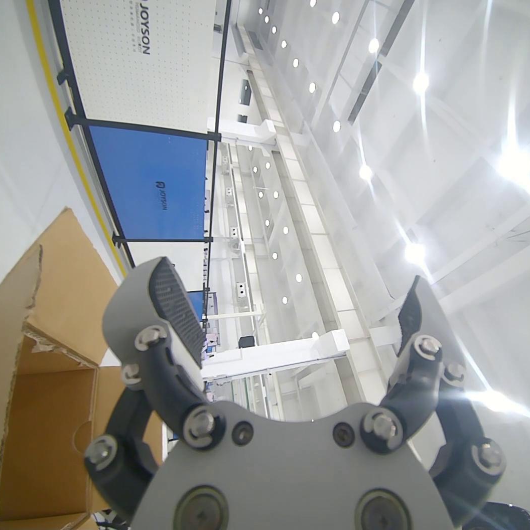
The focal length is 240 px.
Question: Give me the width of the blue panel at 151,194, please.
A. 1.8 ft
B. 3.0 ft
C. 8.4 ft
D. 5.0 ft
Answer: B.

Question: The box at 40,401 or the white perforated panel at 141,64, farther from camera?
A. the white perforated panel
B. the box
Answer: A.

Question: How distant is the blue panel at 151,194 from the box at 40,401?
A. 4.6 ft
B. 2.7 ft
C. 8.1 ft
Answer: C.

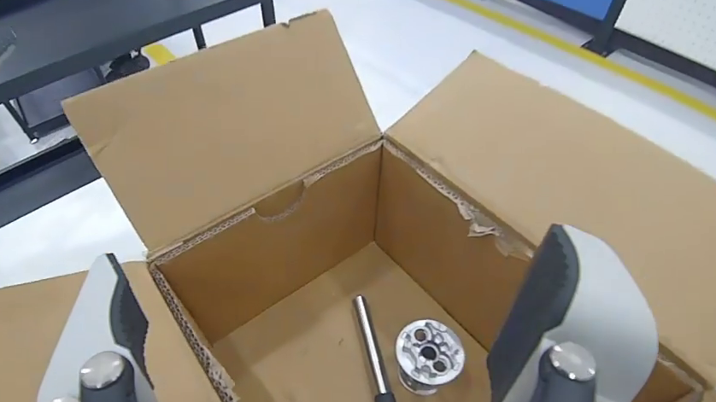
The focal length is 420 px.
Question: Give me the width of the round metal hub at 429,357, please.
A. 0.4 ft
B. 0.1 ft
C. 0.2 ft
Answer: C.

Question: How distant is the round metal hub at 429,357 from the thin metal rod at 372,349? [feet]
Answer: 0.2 ft

